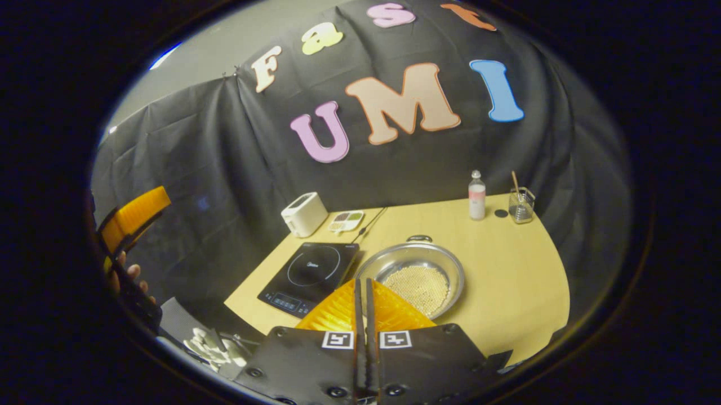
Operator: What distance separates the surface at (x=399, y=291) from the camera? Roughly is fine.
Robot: 42 cm
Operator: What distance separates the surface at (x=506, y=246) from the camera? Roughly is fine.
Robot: 40 cm
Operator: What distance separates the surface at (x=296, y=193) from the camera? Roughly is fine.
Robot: 92 cm
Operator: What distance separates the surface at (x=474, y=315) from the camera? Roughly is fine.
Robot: 27 cm
